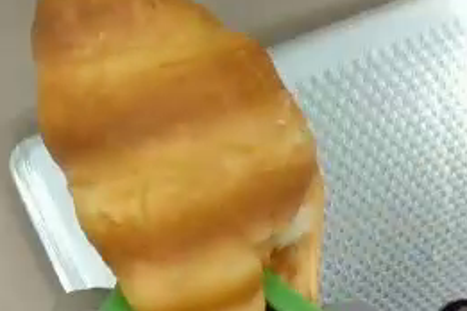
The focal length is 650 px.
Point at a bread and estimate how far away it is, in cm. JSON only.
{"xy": [174, 131], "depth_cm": 10.9}
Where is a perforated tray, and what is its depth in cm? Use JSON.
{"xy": [389, 83], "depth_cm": 33.5}
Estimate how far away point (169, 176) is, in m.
0.108
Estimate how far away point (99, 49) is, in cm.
11.1
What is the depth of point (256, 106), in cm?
11.3
